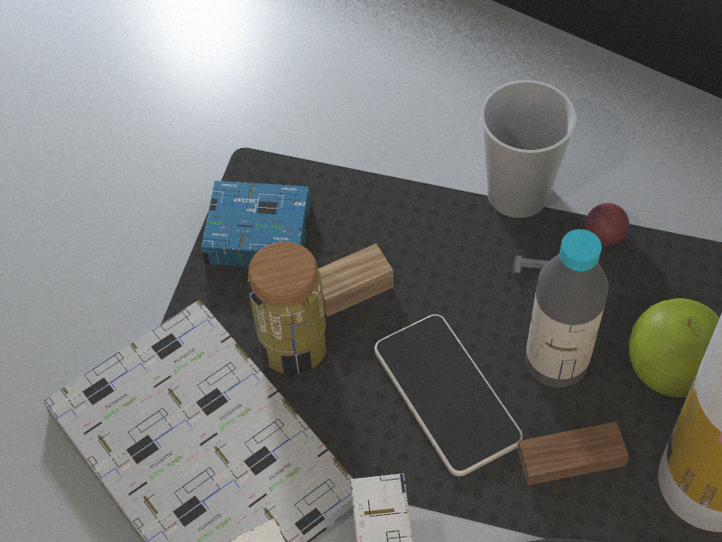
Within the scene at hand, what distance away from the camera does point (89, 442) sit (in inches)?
40.17

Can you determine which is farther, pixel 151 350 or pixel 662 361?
pixel 151 350

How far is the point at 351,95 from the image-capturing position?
125.3cm

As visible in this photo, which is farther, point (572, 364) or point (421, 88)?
point (421, 88)

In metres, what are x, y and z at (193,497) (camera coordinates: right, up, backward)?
(-0.135, -0.182, -0.991)

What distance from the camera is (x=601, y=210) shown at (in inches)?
43.99

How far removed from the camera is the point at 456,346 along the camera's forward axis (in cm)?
107.8

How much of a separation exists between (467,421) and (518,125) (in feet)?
0.947

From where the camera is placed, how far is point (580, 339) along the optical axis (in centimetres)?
99.6

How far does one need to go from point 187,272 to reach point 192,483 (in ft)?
0.731

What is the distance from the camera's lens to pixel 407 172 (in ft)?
3.926

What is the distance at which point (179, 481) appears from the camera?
999 mm

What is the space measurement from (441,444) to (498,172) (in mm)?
253

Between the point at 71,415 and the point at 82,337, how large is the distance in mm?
93

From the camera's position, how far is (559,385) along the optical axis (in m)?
1.059

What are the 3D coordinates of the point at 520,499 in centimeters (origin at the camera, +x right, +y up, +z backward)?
(13.0, -18.7, -100.6)

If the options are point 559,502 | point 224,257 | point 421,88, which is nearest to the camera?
point 559,502
